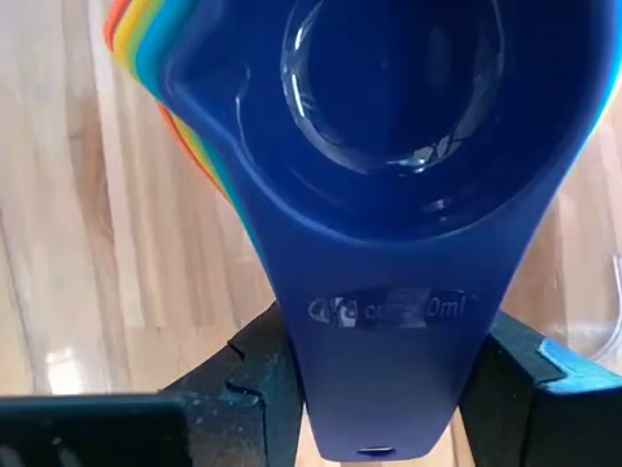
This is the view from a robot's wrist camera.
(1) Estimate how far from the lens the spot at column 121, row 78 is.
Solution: 0.178 meters.
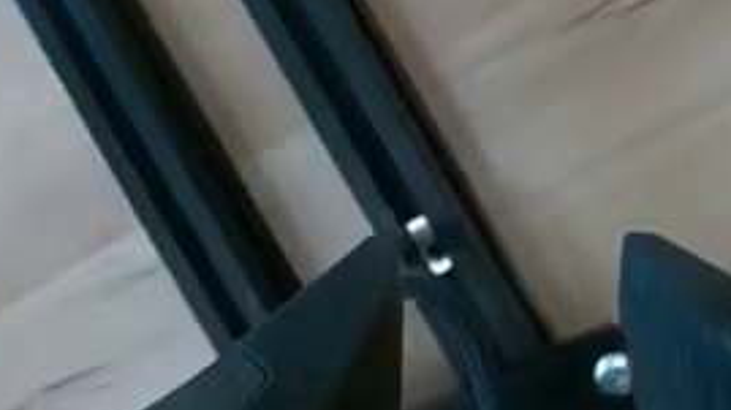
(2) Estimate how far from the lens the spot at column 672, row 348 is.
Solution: 0.088 meters.
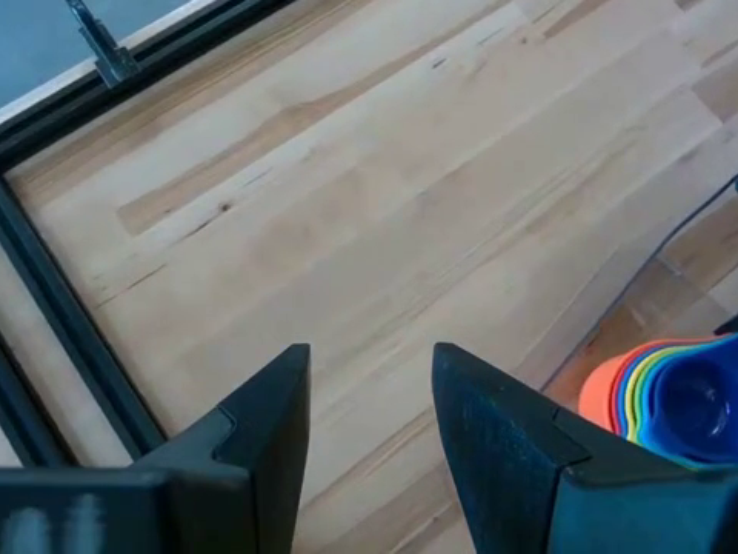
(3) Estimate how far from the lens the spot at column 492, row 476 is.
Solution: 0.078 meters.
